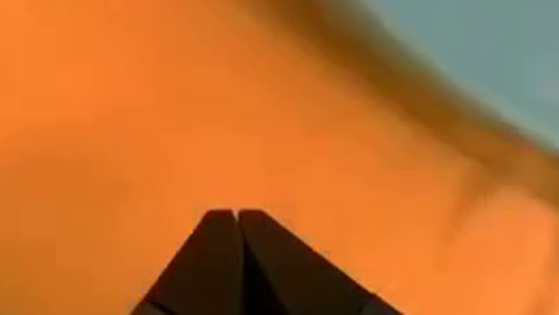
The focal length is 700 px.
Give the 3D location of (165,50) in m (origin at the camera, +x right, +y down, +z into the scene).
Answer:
(-0.022, -0.020, 0.130)

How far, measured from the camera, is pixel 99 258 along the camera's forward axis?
0.120m

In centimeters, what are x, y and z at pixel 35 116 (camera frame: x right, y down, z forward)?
(-4.3, -0.7, 11.7)

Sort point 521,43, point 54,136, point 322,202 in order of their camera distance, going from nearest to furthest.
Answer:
point 54,136 < point 322,202 < point 521,43

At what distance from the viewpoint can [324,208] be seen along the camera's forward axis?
14.2 centimetres

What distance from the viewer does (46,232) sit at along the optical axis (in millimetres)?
116

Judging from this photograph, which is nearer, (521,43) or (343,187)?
(343,187)

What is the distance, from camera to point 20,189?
0.377 feet

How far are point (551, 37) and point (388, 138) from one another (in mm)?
51

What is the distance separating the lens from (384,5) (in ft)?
0.495

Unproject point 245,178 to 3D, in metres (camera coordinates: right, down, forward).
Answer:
(-0.007, 0.004, 0.135)

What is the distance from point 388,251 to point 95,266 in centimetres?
6.1

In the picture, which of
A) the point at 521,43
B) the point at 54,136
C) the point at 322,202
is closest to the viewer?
the point at 54,136

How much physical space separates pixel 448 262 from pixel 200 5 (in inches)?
2.95

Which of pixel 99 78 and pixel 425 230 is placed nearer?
pixel 99 78

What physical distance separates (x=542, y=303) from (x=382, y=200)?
0.151 feet

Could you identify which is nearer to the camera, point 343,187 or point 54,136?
point 54,136

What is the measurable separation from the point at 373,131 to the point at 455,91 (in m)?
0.019

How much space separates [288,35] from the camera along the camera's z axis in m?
0.142

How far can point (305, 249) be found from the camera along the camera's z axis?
92 millimetres

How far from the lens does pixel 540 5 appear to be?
172 millimetres

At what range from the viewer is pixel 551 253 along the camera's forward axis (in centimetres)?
16.8

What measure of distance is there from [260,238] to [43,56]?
0.054 meters
